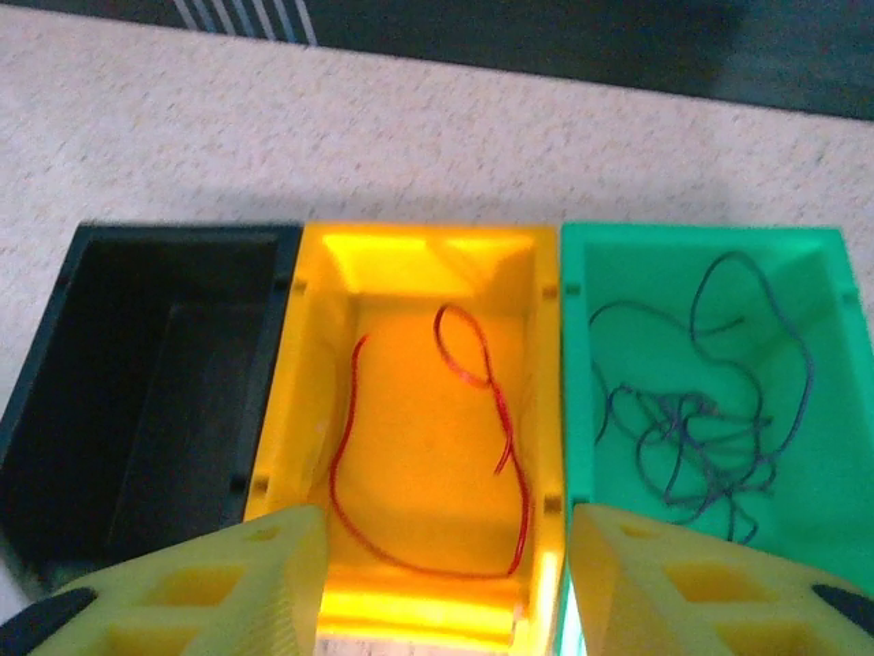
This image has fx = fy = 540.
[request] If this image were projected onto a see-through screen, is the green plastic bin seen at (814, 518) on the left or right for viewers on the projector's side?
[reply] right
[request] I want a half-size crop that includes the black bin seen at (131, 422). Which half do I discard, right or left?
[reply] right
